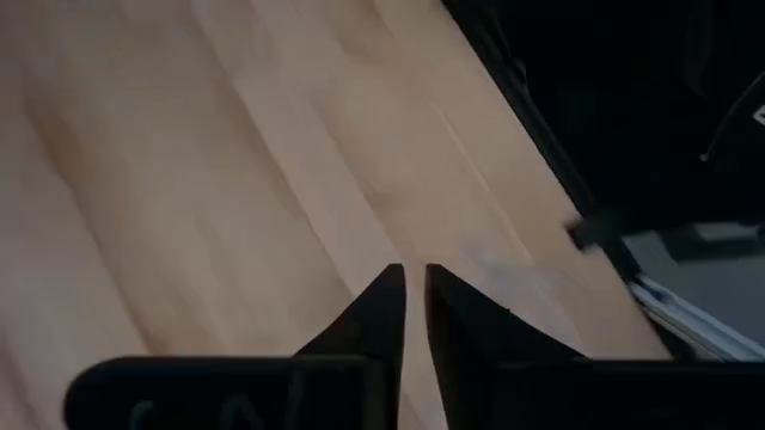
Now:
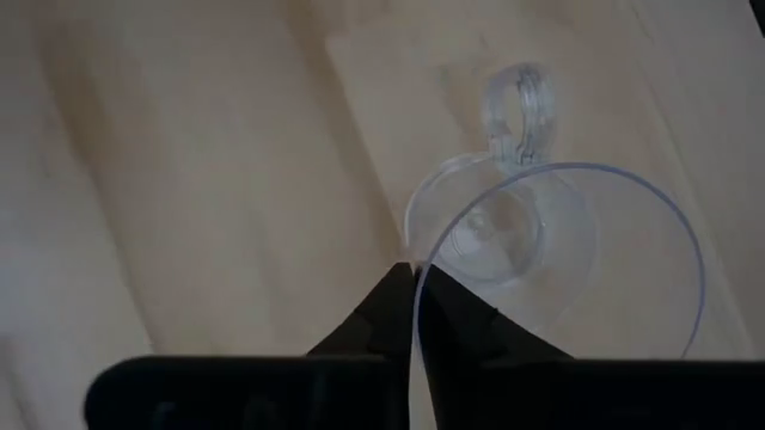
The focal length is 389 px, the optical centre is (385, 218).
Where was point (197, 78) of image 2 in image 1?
[146, 112]
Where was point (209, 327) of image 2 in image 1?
[165, 276]
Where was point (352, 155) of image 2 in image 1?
[257, 150]
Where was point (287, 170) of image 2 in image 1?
[214, 163]
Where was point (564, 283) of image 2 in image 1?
[403, 212]
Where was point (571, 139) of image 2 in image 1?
[392, 127]
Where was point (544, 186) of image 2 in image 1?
[380, 155]
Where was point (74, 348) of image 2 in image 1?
[54, 309]
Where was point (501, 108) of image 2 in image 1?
[347, 113]
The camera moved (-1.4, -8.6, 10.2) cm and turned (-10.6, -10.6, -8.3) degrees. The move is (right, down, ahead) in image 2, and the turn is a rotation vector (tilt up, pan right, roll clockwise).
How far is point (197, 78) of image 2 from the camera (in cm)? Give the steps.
Match in image 1: (146, 112)
Lens distortion: small
Without the rotation = (146, 112) rotated by (10.6, 10.6, 8.3) degrees = (244, 14)
Shift in y = 14 - 78 = -64 px
Pixels from centre = 14 - 218 = -204 px
Depth = (focal length × move down - pixels from centre × move ahead) / shift = (389 × (-8.6) - (-204) × 10.2) / (-64) = (-3345.4 - (-2080.8)) / (-64) = -1264.6 / (-64) = 19.8 cm
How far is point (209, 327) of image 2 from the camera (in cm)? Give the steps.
Match in image 1: (165, 276)
Lens distortion: small
Without the rotation = (165, 276) rotated by (10.6, 10.6, 8.3) degrees = (252, 177)
Shift in y = 177 - 327 = -150 px
Pixels from centre = 177 - 218 = -41 px
Depth = (focal length × move down - pixels from centre × move ahead) / shift = (389 × (-8.6) - (-41) × 10.2) / (-150) = (-3345.4 - (-418.2)) / (-150) = -2927.2 / (-150) = 19.5 cm
